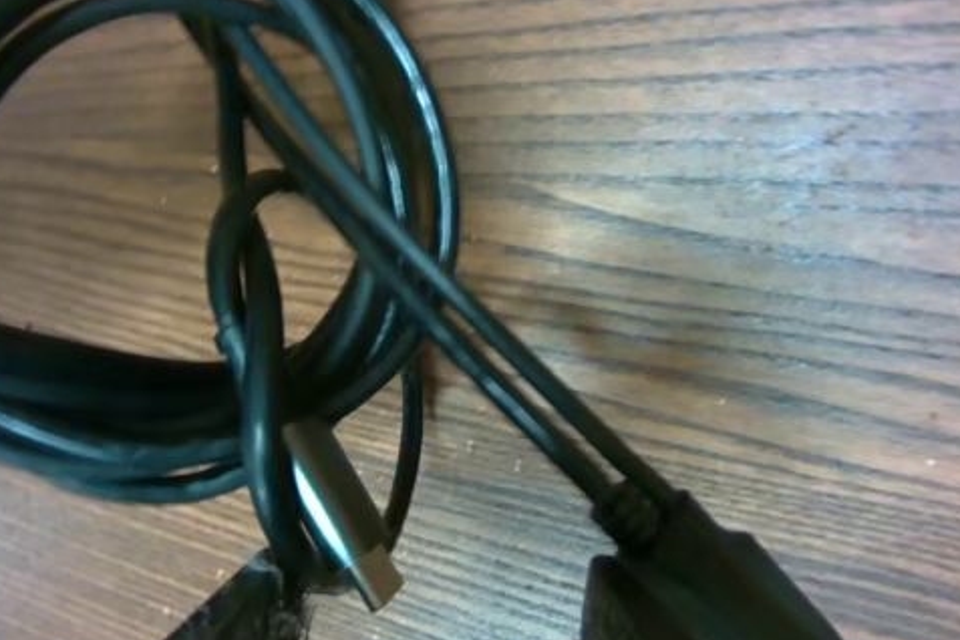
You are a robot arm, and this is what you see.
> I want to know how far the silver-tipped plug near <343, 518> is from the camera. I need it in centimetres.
9
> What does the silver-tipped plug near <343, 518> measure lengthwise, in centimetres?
3
